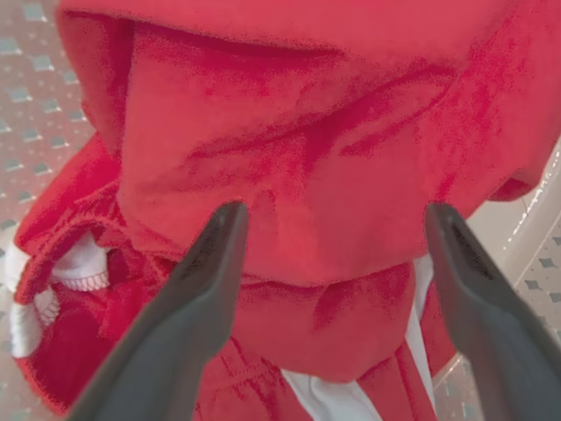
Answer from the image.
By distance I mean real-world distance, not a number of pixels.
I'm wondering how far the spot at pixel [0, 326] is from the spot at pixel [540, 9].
Estimated: 0.228 meters.
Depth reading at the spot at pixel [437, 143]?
0.141 meters from the camera.
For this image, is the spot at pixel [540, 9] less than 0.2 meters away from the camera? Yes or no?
Yes
